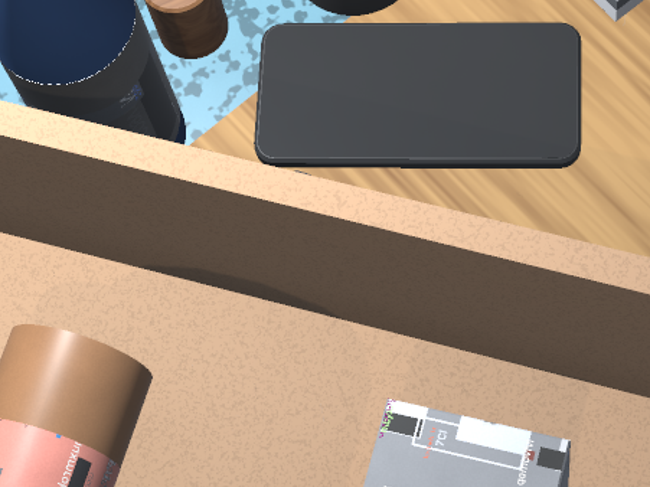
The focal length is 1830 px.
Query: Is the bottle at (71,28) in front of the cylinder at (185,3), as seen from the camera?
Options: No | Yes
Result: Yes
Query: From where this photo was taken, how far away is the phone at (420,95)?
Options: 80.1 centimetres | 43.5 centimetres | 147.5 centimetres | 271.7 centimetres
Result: 80.1 centimetres
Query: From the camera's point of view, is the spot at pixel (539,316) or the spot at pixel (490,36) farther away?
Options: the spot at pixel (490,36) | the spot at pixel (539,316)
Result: the spot at pixel (490,36)
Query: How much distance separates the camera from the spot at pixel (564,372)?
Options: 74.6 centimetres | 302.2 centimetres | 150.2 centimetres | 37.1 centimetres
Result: 74.6 centimetres
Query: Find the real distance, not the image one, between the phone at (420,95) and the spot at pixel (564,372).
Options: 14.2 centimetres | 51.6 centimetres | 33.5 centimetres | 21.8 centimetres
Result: 14.2 centimetres
